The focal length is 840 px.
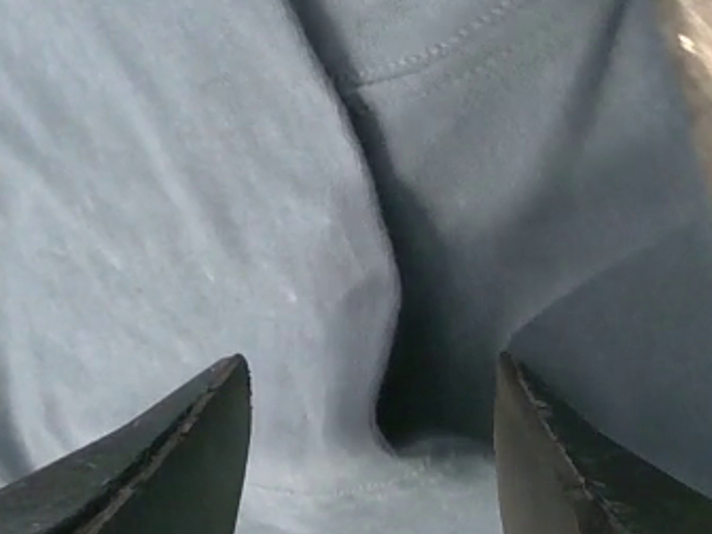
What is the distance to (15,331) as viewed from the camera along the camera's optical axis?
264 mm

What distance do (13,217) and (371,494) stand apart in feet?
0.432

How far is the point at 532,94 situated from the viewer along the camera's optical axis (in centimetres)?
12.8

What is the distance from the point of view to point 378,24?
0.464ft

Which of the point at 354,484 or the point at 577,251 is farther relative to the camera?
the point at 354,484

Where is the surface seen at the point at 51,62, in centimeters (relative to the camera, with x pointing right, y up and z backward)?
(-7.2, 4.9, -20.2)

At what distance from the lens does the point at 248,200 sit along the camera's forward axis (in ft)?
0.577

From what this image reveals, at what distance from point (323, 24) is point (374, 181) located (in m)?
0.029

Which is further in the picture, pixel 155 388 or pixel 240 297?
pixel 155 388

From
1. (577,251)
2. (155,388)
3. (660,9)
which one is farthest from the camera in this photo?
(155,388)

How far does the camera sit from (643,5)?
113mm

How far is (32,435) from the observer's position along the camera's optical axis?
0.912 ft

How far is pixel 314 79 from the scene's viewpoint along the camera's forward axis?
0.503 feet

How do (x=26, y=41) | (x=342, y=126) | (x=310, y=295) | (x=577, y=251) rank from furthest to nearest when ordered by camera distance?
(x=26, y=41) → (x=310, y=295) → (x=342, y=126) → (x=577, y=251)

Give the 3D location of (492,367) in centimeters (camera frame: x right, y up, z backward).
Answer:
(2.5, -1.8, -15.1)

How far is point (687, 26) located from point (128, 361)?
0.557ft

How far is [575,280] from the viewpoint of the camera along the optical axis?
13.5cm

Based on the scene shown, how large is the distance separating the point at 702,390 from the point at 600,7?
61 mm

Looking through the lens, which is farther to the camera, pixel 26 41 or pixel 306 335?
pixel 26 41

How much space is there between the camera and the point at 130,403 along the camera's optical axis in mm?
238

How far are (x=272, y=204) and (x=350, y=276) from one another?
0.024 meters

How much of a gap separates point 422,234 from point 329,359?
0.037 m

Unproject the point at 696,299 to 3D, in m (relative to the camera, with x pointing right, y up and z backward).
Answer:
(0.051, -0.005, -0.123)
